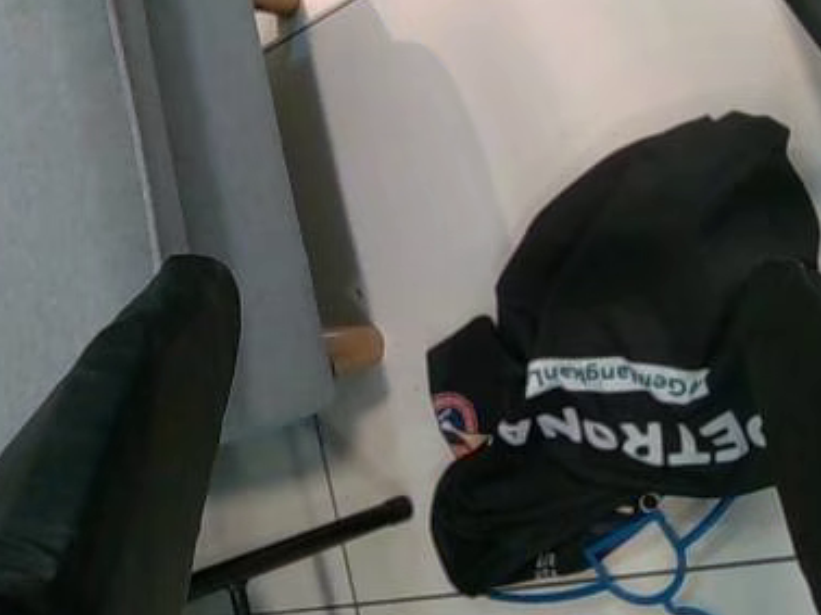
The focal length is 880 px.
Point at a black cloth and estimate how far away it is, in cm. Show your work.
Position in the image: (602, 398)
Endpoints: (554, 203), (675, 491)
Span in pixels = sqrt((675 - 554)**2 + (491 - 203)**2) = 312 px
Actual span ~ 22.8 cm
Distance from the camera = focal length * actual span / span in pixels = 880 * 22.8 / 312 = 64.3 cm
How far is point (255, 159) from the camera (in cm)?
64.8
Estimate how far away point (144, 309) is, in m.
0.091
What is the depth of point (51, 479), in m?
0.068
